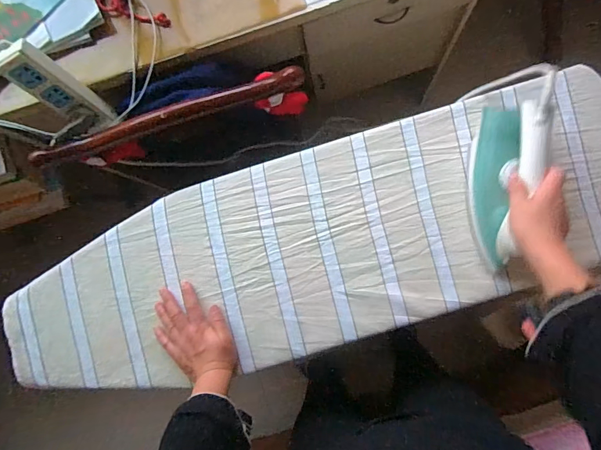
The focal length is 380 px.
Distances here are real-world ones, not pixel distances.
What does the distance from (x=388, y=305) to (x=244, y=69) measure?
464mm

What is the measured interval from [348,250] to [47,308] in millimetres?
513

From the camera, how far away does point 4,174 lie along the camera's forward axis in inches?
31.93

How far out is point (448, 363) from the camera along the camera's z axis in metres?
0.84

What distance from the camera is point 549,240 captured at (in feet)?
1.29

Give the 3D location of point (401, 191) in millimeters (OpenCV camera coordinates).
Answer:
(158, -53, 583)

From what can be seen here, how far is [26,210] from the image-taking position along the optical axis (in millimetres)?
940

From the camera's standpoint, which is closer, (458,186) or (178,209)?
(458,186)

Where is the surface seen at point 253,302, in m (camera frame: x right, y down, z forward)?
(-0.072, 0.122, 0.609)

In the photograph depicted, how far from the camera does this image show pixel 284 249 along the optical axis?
604mm

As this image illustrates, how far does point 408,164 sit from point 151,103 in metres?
0.43

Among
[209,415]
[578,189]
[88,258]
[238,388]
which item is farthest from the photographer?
[238,388]

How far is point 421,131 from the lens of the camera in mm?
583

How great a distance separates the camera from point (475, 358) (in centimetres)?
80.1

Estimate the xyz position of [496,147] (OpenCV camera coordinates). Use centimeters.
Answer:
(27.6, -10.9, 51.4)

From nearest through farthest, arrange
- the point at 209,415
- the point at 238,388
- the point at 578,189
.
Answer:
1. the point at 209,415
2. the point at 578,189
3. the point at 238,388

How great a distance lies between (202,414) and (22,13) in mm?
651

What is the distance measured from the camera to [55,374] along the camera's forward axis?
673 millimetres

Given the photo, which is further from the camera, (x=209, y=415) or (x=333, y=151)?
(x=333, y=151)

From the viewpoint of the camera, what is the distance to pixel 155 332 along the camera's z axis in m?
0.63

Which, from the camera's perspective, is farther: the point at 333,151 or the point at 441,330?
the point at 441,330

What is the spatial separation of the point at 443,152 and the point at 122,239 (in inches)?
20.99

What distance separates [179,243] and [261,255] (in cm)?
13.6
